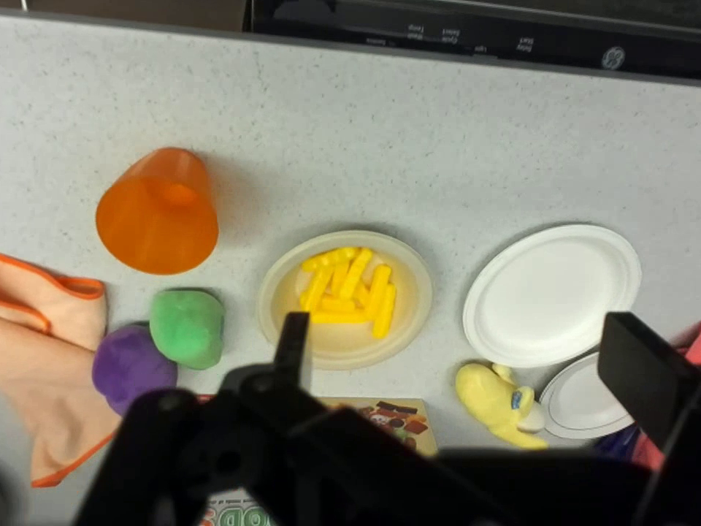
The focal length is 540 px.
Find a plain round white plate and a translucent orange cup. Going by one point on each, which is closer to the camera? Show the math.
Plain round white plate: at (561, 278), depth ≈ 52.9 cm
Translucent orange cup: at (155, 210), depth ≈ 42.1 cm
Comparison: 42.1 < 52.9
Closer to the camera: translucent orange cup
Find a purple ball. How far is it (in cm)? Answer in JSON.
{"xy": [132, 371], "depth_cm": 45.6}
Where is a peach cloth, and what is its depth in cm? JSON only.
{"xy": [22, 313], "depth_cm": 46.2}
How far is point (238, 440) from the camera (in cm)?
9.9
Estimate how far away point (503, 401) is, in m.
0.55
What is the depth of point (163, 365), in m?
0.48
